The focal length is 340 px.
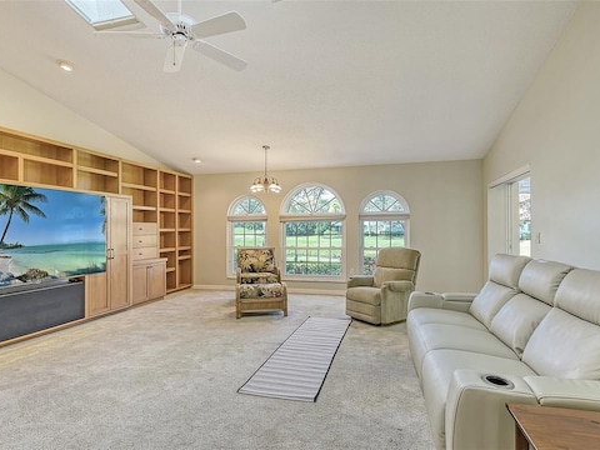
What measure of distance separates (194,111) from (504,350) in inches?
174

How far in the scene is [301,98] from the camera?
418 centimetres

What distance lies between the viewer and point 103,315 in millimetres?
4955

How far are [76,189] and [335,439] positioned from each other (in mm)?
4575

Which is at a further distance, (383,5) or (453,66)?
(453,66)

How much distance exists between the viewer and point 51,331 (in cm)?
421

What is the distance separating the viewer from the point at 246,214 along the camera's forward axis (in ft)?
23.4

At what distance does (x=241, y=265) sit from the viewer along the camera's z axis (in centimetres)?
554

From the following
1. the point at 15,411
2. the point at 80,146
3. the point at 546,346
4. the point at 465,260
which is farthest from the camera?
the point at 465,260

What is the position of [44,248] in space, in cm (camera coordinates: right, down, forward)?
(-307, 28, 410)

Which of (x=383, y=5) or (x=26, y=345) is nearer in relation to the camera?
(x=383, y=5)

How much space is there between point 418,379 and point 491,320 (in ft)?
2.54

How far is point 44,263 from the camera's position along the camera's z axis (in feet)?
13.4

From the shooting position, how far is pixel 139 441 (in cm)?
203

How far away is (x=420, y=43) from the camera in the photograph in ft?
10.4

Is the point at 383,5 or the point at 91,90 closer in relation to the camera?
the point at 383,5

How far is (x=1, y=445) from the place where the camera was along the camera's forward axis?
2013mm

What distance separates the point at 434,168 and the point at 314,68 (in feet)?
11.0

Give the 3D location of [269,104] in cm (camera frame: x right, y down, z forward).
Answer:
(-39, -155, 435)

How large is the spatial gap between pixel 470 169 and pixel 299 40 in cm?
401

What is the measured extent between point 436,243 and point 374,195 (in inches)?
55.6

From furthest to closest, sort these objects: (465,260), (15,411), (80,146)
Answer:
(465,260)
(80,146)
(15,411)

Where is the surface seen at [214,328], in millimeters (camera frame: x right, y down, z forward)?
(-1093, 1321, 4334)
